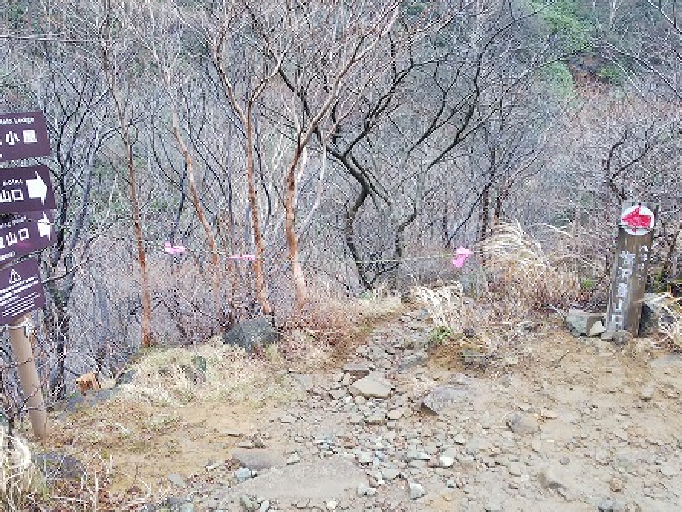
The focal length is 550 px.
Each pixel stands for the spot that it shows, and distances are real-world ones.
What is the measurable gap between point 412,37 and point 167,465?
172 inches

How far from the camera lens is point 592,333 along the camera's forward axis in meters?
4.73

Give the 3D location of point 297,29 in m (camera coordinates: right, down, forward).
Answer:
(-0.37, -1.87, 4.75)

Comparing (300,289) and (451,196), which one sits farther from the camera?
(451,196)

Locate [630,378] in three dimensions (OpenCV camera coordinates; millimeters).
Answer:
(2160, 921, 4185)

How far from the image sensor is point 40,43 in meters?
8.05

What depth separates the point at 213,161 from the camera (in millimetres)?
10295

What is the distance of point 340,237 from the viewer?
1120 centimetres

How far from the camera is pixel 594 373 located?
14.0 feet

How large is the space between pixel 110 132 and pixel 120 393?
5.04 metres

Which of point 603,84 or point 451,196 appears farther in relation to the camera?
point 603,84

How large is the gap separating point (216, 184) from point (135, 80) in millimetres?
2215

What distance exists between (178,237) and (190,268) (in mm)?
2382

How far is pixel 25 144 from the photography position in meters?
3.11

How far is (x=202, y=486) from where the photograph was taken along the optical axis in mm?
3288

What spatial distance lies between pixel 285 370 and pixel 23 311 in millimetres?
2183

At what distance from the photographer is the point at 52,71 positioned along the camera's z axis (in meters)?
8.02

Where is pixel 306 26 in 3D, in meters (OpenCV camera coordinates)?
(-0.32, -2.03, 5.10)

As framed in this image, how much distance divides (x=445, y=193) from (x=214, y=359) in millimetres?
7619

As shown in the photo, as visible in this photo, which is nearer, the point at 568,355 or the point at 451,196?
the point at 568,355

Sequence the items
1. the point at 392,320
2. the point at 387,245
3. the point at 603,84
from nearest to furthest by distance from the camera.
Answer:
the point at 392,320, the point at 387,245, the point at 603,84

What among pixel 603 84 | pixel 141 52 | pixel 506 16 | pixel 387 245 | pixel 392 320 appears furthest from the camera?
pixel 603 84

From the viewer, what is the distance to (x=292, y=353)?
4.93m
